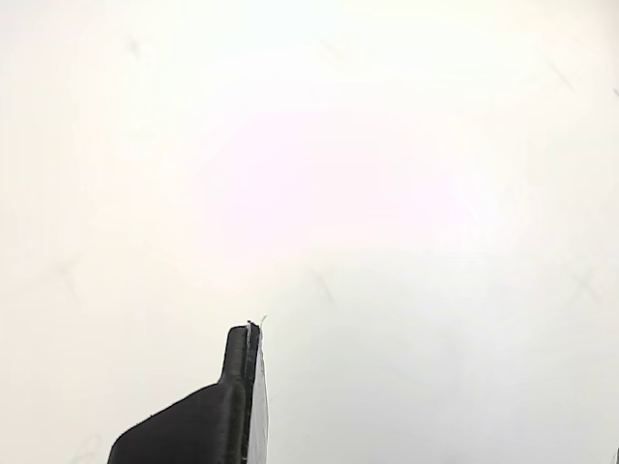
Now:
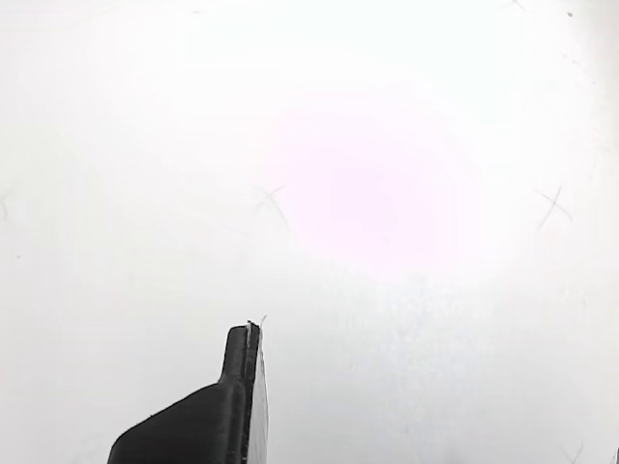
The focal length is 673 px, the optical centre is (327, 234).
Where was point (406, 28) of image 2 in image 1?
[467, 109]
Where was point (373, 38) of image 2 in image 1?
[435, 120]
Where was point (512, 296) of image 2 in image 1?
[550, 380]
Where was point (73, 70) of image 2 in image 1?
[144, 144]
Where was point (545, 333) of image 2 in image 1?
[578, 414]
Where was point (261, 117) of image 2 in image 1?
[326, 203]
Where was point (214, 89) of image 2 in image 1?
[281, 172]
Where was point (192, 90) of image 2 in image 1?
[260, 173]
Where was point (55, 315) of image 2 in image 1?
[130, 386]
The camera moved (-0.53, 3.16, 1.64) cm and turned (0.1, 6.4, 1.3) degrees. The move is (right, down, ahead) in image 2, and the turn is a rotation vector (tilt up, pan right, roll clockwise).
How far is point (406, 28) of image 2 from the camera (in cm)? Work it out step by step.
In image 1: (467, 109)
Lens distortion: too large to triangulate
Depth by eye ≈ 26.3 cm
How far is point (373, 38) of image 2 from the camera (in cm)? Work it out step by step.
In image 1: (435, 120)
Lens distortion: too large to triangulate
Depth by eye ≈ 26.0 cm
